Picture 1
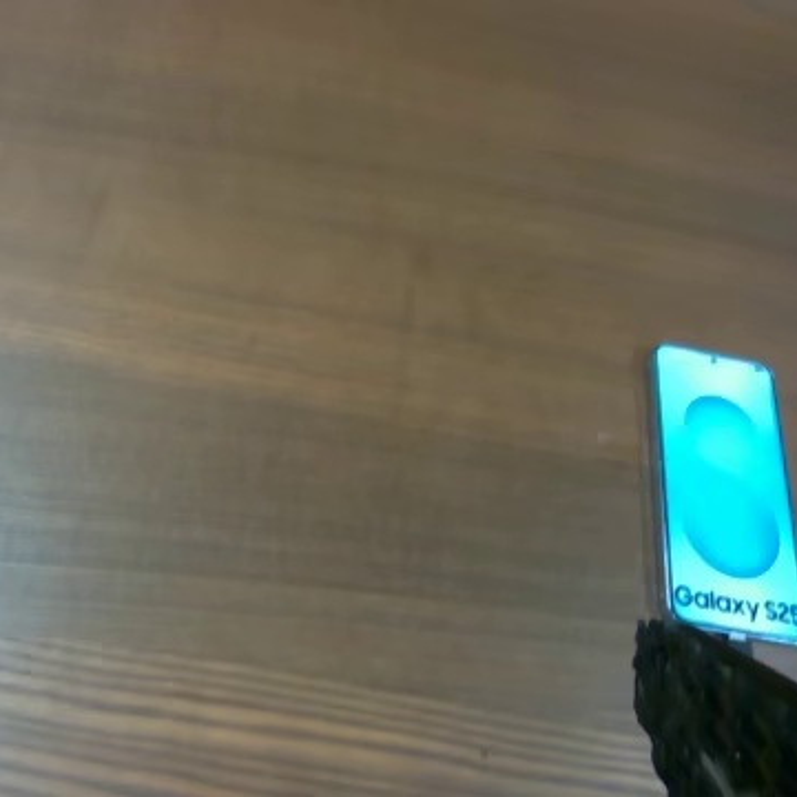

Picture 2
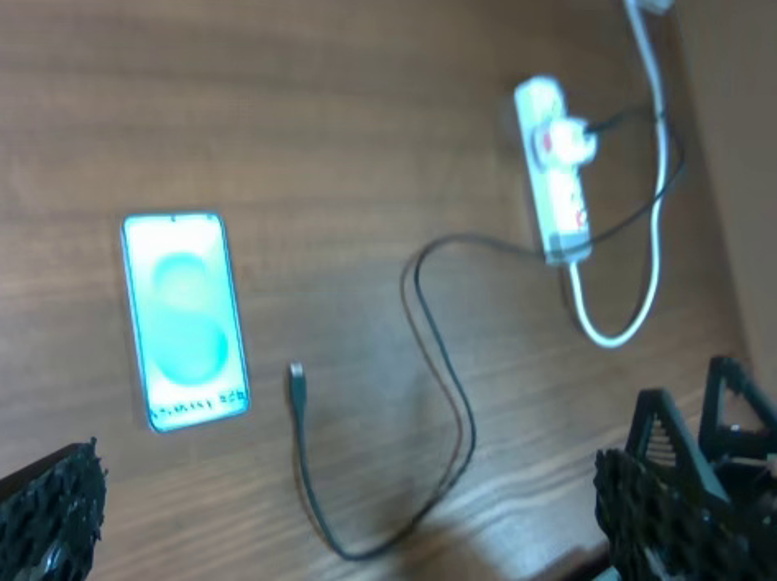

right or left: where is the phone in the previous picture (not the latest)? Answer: Right
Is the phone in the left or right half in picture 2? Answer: Left
